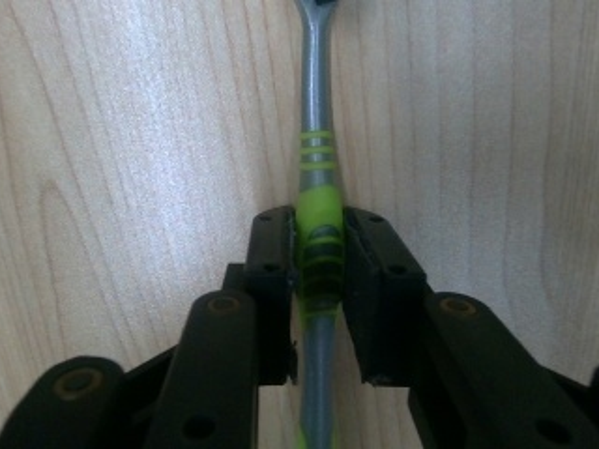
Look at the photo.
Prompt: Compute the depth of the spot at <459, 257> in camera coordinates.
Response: 11.2 cm

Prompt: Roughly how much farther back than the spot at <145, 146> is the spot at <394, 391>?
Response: 2.3 cm

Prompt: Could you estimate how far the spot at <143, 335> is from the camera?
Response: 11.6 cm

